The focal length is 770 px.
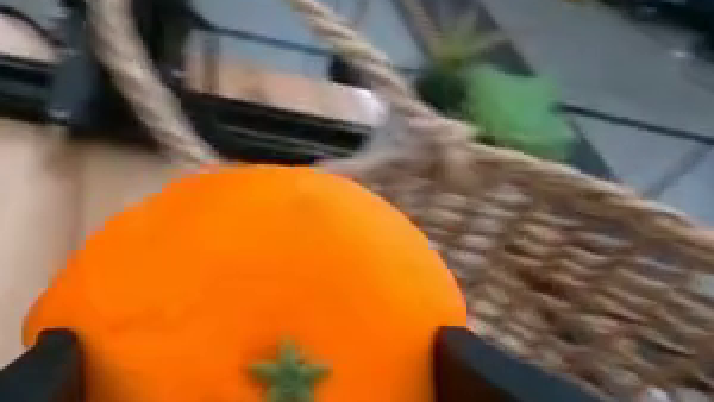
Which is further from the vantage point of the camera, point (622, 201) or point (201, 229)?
point (622, 201)

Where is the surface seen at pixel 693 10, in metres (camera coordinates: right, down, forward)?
(1.843, -1.067, 4.852)

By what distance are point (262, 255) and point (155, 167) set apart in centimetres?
55.4

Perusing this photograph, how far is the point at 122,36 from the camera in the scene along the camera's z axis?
0.261 metres

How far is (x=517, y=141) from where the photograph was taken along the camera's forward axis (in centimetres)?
59.2

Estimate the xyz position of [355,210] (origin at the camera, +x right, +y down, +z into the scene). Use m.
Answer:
(-0.001, 0.001, 0.115)

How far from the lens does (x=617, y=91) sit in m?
3.775

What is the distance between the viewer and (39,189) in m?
0.560

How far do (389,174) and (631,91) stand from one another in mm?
3718

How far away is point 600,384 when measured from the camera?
1.481 ft

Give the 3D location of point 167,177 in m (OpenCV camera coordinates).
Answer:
(-0.159, -0.020, 0.634)

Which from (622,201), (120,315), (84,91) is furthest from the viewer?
(84,91)

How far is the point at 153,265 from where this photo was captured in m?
0.103

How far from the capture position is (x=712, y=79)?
14.329ft

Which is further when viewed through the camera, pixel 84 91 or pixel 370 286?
pixel 84 91

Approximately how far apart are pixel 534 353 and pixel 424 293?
13.99 inches

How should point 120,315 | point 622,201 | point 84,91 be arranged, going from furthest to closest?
point 84,91
point 622,201
point 120,315

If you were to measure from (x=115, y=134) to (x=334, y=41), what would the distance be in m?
0.370

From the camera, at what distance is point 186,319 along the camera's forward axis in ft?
0.332

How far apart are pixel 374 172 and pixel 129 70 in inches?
4.74

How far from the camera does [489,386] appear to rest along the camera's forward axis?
92mm

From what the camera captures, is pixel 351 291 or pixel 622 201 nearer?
pixel 351 291

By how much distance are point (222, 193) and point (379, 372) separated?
3.3cm
